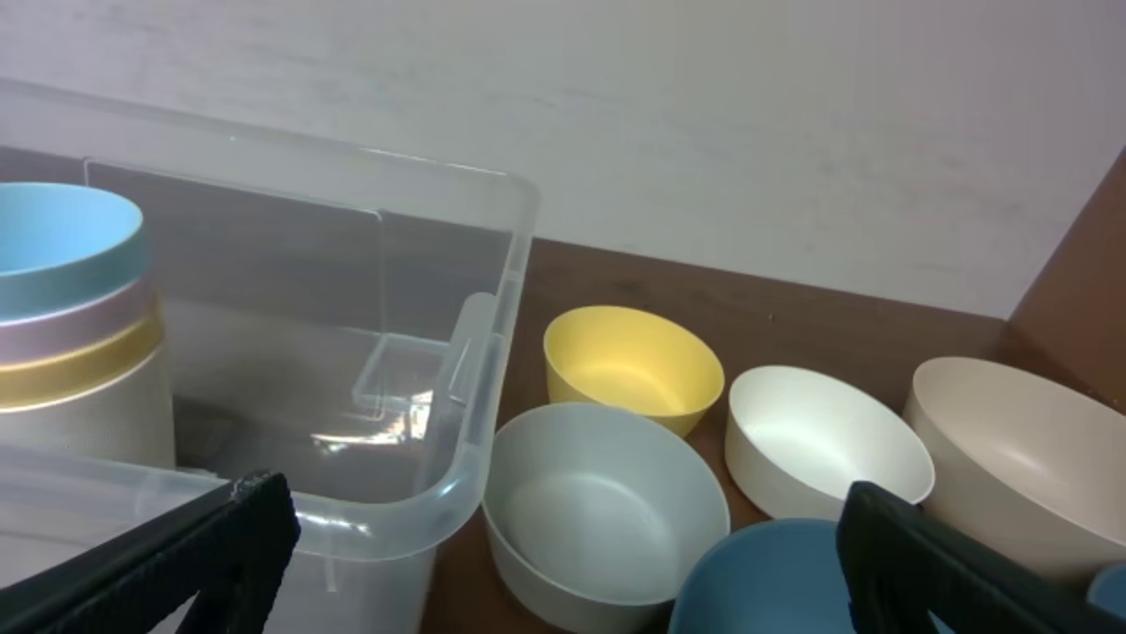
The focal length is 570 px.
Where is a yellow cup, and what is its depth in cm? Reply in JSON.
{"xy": [630, 363], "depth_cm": 42.1}
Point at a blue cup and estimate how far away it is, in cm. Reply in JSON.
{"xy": [73, 228], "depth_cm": 21.9}
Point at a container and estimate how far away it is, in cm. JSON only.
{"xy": [342, 249], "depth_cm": 36.2}
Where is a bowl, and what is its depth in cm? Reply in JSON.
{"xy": [607, 516], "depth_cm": 30.3}
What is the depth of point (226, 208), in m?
0.353
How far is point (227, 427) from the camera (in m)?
0.307
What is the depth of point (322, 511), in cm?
13.8
